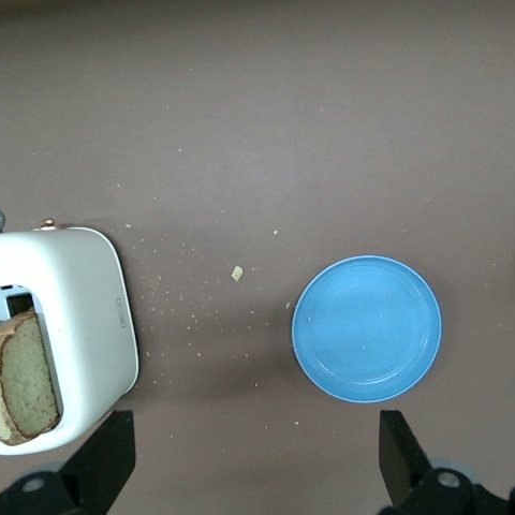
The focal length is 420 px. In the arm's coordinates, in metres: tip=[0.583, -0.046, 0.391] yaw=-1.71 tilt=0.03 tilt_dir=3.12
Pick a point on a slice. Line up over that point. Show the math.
Slice: pixel (13, 370)
Going straight down, the gripper lands at: (276, 274)
Offset right in the image ~ -0.223 m
Offset up in the image ~ -0.048 m
Image right, in the arm's axes = (cos(yaw), sin(yaw)) = (cos(-1.71), sin(-1.71)) = (-0.139, -0.990)
Image up, in the arm's axes = (-sin(yaw), cos(yaw)) = (0.990, -0.139)
Move = offset right * image right + offset up * image up = -0.223 * (-0.139, -0.990) + (-0.048) * (0.990, -0.139) = (-0.017, 0.227) m
New position = tip + move = (0.583, -0.046) + (-0.017, 0.227) = (0.566, 0.181) m
Length of the move = sqrt((-0.017)**2 + 0.227**2) = 0.228 m
Lined up before moving (within 0.02 m)? 0.228 >= 0.02, so no
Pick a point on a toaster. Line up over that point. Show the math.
Toaster: pixel (58, 270)
Going straight down, the gripper lands at: (276, 274)
Offset right in the image ~ -0.211 m
Offset up in the image ~ 0.030 m
Image right, in the arm's axes = (cos(yaw), sin(yaw)) = (cos(-1.71), sin(-1.71)) = (-0.139, -0.990)
Image up, in the arm's axes = (-sin(yaw), cos(yaw)) = (0.990, -0.139)
Move = offset right * image right + offset up * image up = -0.211 * (-0.139, -0.990) + 0.030 * (0.990, -0.139) = (0.059, 0.205) m
New position = tip + move = (0.583, -0.046) + (0.059, 0.205) = (0.642, 0.159) m
Length of the move = sqrt(0.059**2 + 0.205**2) = 0.213 m
Lined up before moving (within 0.02 m)? 0.213 >= 0.02, so no
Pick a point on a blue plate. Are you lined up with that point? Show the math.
Blue plate: pixel (368, 315)
Going straight down, the gripper lands at: (276, 274)
Offset right in the image ~ 0.123 m
Offset up in the image ~ -0.058 m
Image right, in the arm's axes = (cos(yaw), sin(yaw)) = (cos(-1.71), sin(-1.71)) = (-0.139, -0.990)
Image up, in the arm's axes = (-sin(yaw), cos(yaw)) = (0.990, -0.139)
Move = offset right * image right + offset up * image up = 0.123 * (-0.139, -0.990) + (-0.058) * (0.990, -0.139) = (-0.075, -0.114) m
New position = tip + move = (0.583, -0.046) + (-0.075, -0.114) = (0.508, -0.160) m
Length of the move = sqrt((-0.075)**2 + (-0.114)**2) = 0.136 m
Lined up (within 0.02 m)? 0.136 >= 0.02, so no
